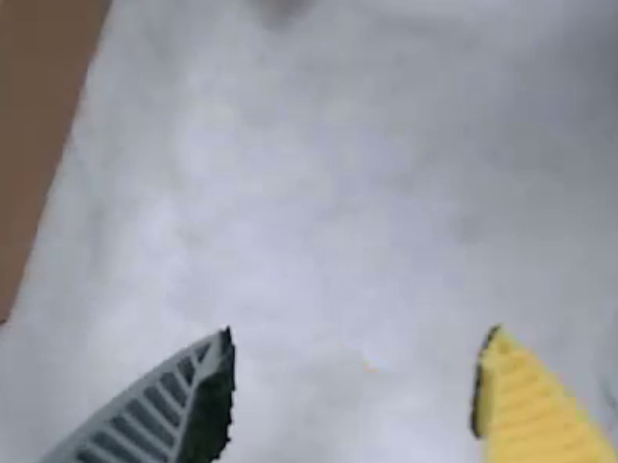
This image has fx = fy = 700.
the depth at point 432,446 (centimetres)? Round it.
25
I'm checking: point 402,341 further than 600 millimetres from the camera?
no
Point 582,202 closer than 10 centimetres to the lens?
no
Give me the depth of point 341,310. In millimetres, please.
251
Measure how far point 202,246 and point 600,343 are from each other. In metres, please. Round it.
0.14
